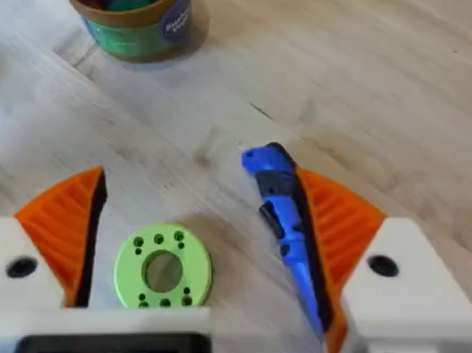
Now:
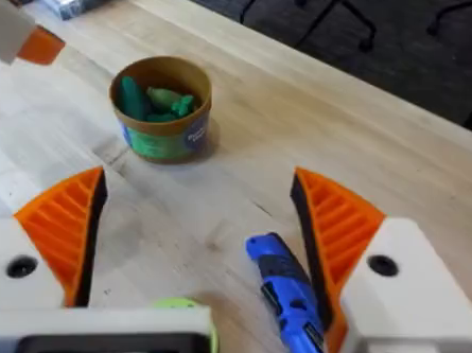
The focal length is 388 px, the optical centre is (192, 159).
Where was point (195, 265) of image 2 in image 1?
[183, 183]
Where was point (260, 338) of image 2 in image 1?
[259, 262]
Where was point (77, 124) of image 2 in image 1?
[33, 17]
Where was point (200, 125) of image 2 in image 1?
[181, 10]
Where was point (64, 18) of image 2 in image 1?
out of view
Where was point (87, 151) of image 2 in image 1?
[46, 50]
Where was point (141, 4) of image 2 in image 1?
out of view
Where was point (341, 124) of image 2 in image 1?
out of view
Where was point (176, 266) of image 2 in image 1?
[162, 186]
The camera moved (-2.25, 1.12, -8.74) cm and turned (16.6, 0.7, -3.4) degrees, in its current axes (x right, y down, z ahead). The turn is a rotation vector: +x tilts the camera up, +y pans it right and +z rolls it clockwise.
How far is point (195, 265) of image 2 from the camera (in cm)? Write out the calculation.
In image 1: (183, 183)
Lens distortion: small
Without the rotation = (183, 183) rotated by (-16.6, -0.7, 3.4) degrees = (173, 300)
Shift in y = 300 - 265 = 35 px
Pixels from centre = 300 - 159 = 141 px
Depth = (focal length * move down - pixels from centre * move ahead) / shift = (388 * 1.12 - 141 * (-8.74)) / 35 = (434.56 - (-1232.34)) / 35 = 1666.9 / 35 = 47.6 cm
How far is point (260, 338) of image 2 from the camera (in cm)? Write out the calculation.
In image 1: (259, 262)
Lens distortion: small
Without the rotation = (259, 262) rotated by (-16.6, -0.7, 3.4) degrees = (252, 400)
Shift in y = 400 - 338 = 62 px
Pixels from centre = 400 - 159 = 241 px
Depth = (focal length * move down - pixels from centre * move ahead) / shift = (388 * 1.12 - 241 * (-8.74)) / 62 = (434.56 - (-2106.34)) / 62 = 2540.9 / 62 = 41.0 cm
